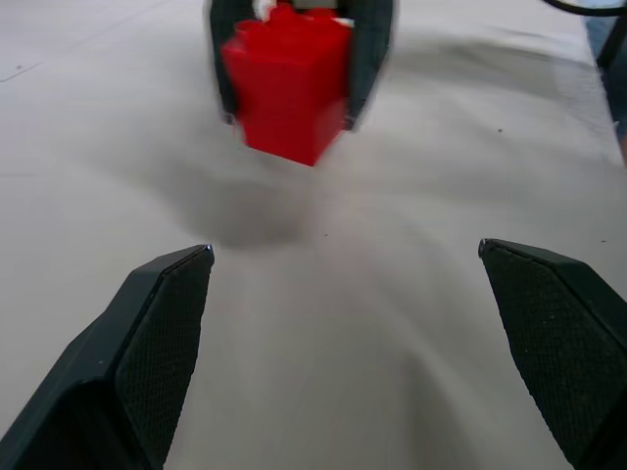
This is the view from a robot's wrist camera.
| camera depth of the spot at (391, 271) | 144 mm |
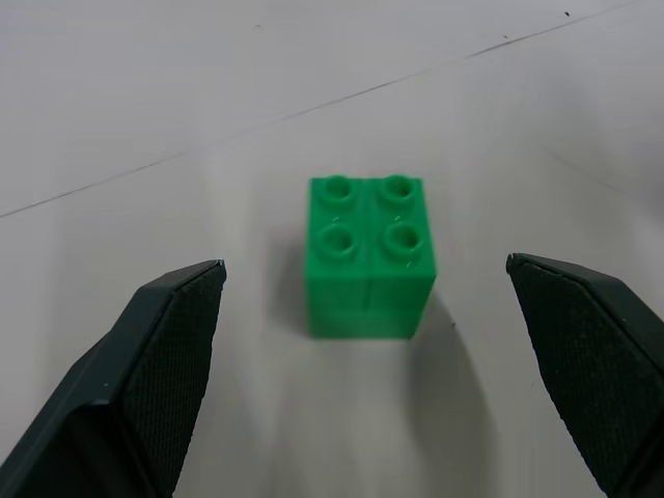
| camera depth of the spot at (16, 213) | 143 mm |
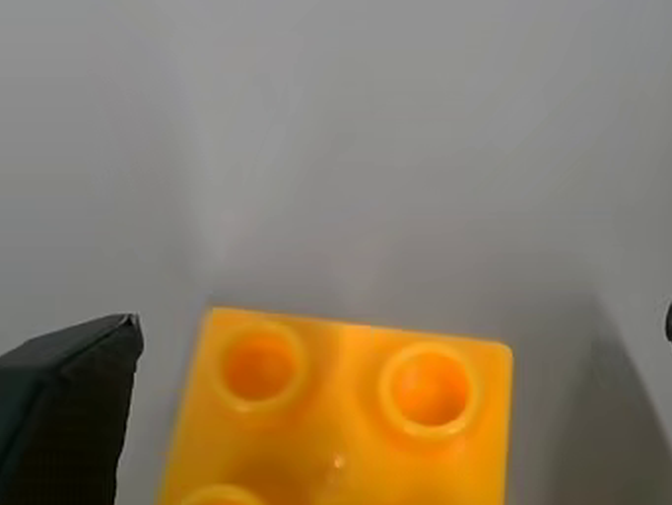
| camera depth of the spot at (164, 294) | 127 mm |
